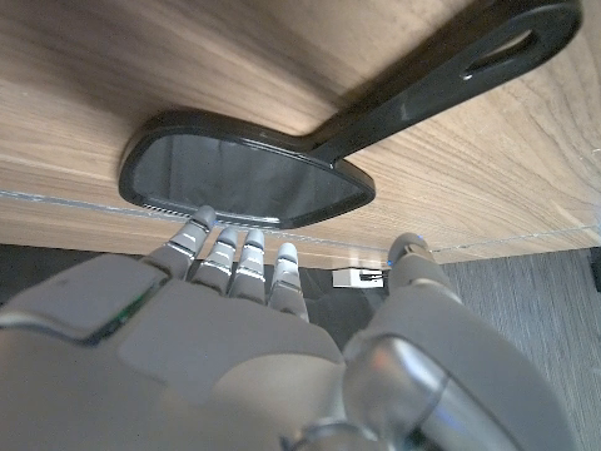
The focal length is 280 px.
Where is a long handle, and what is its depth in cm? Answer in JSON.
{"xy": [491, 45], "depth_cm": 9.4}
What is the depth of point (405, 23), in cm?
9.5
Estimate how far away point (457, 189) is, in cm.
23.9
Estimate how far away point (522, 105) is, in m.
0.136
